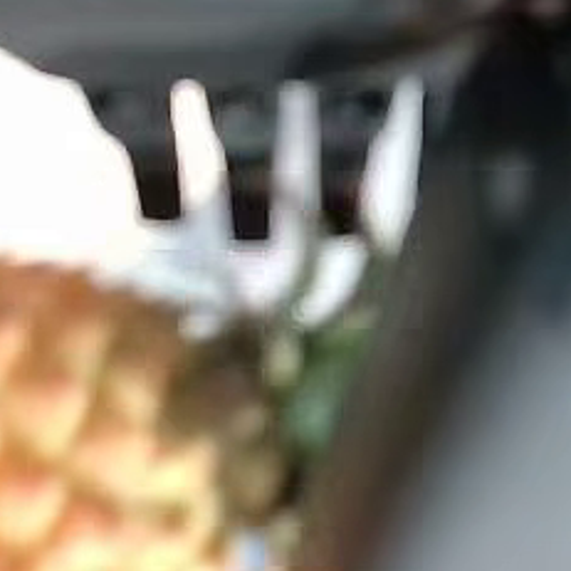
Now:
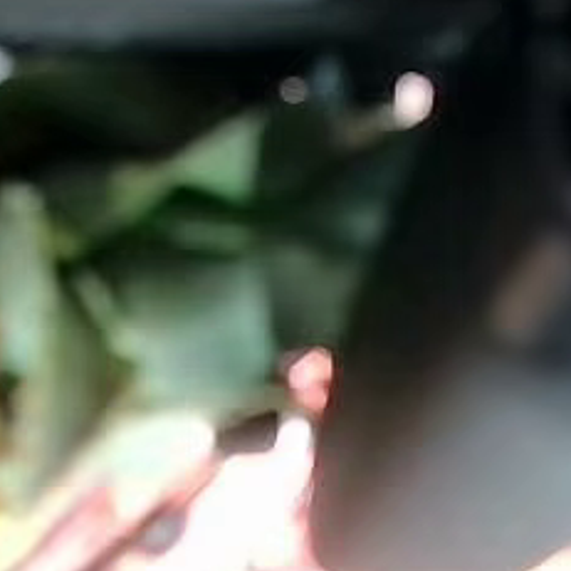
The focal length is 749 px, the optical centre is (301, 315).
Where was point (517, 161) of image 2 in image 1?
on the gripper
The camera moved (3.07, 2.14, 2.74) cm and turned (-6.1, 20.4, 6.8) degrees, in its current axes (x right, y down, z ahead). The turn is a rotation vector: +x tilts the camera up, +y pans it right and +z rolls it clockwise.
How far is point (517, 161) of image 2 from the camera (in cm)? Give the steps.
In image 1: it moves with the camera, so can't triangulate
Depth by eye ≈ 5.5 cm
